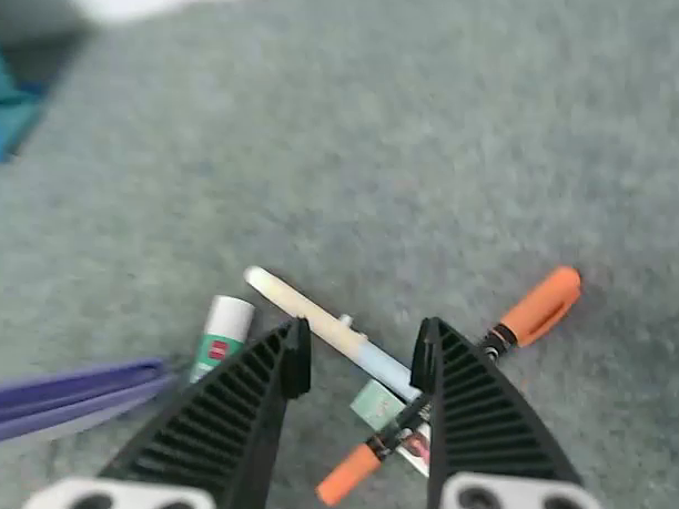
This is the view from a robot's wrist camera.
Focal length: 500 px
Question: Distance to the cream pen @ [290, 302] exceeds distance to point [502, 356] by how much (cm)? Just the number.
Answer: 4.1

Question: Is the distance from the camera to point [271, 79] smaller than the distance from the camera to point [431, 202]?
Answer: no

